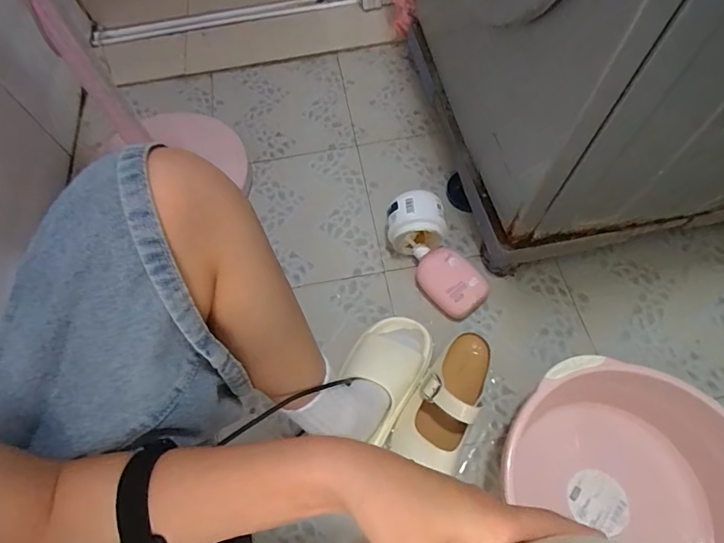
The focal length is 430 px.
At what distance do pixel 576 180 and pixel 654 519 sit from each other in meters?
0.446

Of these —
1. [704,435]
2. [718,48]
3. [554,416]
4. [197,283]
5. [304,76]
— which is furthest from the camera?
[304,76]

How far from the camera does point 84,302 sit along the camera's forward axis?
11.11 inches

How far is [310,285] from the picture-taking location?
0.768m

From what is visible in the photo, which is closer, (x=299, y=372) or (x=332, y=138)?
(x=299, y=372)

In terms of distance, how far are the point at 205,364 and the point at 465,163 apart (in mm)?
619

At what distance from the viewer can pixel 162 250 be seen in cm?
28.4

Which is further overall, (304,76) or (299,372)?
(304,76)

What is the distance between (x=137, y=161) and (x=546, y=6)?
0.414 meters

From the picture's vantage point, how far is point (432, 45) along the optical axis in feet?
2.946

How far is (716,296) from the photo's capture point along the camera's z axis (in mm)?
730

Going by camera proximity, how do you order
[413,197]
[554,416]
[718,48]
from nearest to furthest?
[718,48]
[554,416]
[413,197]

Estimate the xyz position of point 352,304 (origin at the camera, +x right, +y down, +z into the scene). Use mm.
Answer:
(-17, 57, 748)

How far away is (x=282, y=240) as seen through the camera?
0.807 m

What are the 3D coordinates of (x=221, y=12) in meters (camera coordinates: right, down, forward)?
(-0.370, -0.679, 1.119)

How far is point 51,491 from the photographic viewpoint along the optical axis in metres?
0.268

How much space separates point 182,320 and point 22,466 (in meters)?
0.126

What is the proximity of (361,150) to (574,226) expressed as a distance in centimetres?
44.6

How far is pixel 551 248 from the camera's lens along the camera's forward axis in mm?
690

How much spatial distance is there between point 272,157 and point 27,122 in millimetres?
504

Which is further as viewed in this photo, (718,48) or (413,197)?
(413,197)

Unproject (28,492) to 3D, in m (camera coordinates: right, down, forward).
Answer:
(-0.202, 0.133, 0.257)

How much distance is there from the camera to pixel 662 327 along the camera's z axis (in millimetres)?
706
